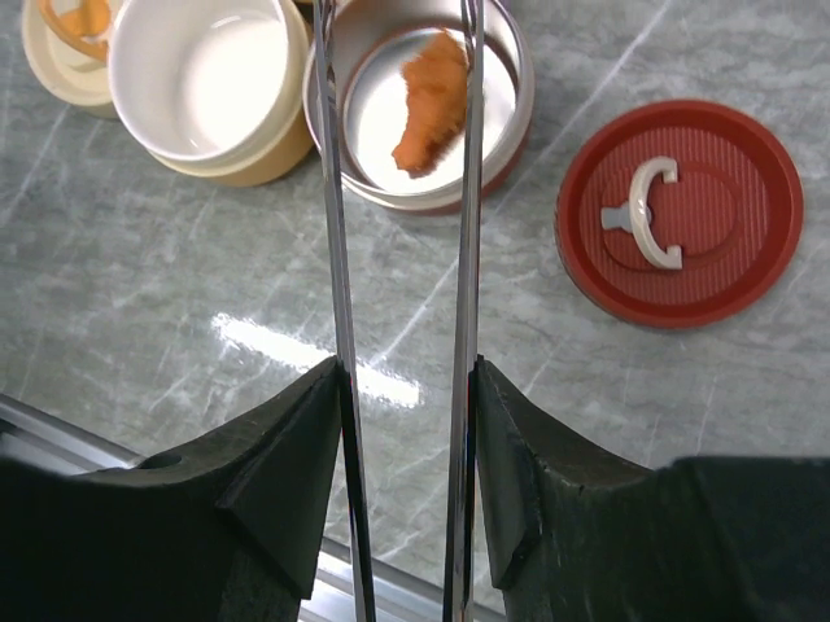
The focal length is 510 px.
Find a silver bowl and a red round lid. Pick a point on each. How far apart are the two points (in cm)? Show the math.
Silver bowl: at (379, 33), depth ≈ 28.1 cm
Red round lid: at (681, 210), depth ≈ 25.3 cm
Difference across the image ≈ 18.5 cm
Depth difference = 28.1 - 25.3 = 2.8 cm
Distance = √(difference across the image² + depth difference²) = √(18.5² + 2.8²) = 18.7 cm
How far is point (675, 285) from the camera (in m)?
0.259
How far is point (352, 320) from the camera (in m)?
0.306
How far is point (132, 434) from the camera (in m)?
0.343
